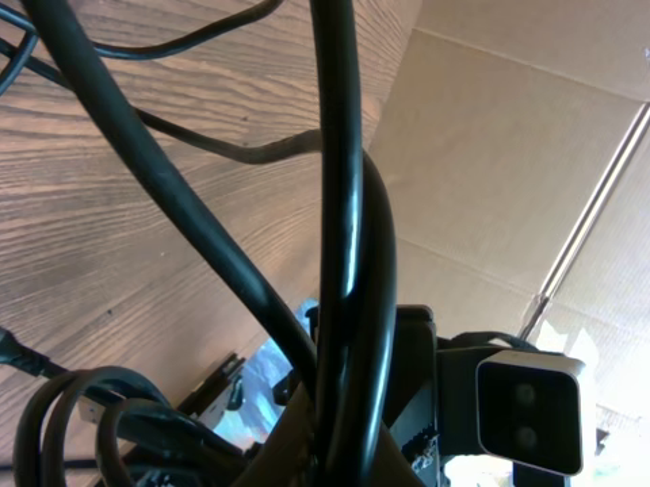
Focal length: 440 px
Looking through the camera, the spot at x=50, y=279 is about 24.1cm away.
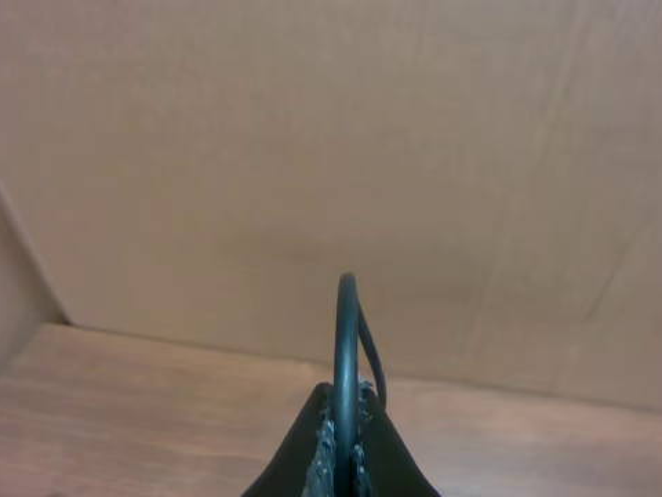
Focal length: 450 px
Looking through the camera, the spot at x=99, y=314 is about 78.8cm away.
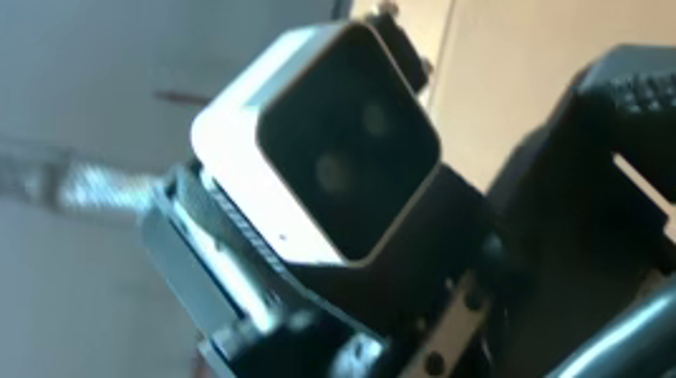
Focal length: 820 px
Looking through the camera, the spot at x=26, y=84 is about 255.9cm away.
